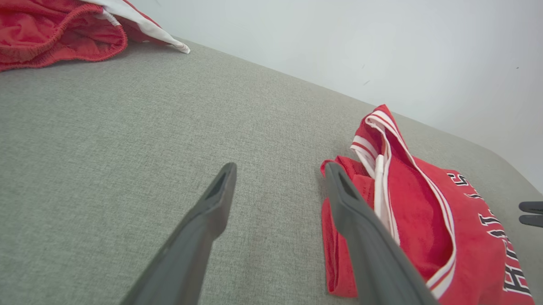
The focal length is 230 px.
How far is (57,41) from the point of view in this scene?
0.221 meters

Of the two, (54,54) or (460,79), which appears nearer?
(54,54)

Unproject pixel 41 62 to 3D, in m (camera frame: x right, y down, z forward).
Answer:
(-0.232, -0.090, 0.217)

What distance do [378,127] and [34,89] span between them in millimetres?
318

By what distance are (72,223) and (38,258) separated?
0.076 feet

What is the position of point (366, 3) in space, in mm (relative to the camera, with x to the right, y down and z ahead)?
(214, -337, 484)

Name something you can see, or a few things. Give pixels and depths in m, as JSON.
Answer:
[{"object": "jersey", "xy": [425, 226], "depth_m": 0.181}]

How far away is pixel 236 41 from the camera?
0.548 m

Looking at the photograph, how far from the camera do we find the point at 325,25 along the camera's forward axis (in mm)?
517

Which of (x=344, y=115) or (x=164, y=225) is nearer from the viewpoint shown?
(x=164, y=225)

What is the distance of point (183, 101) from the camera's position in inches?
9.45

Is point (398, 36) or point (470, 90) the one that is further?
point (470, 90)

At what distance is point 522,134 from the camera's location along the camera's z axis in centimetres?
68.1

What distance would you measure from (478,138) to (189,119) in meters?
0.898

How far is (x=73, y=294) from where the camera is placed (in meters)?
0.119

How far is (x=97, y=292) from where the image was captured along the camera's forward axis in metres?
0.122

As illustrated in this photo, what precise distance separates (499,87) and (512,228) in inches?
21.00

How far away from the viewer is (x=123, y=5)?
243mm
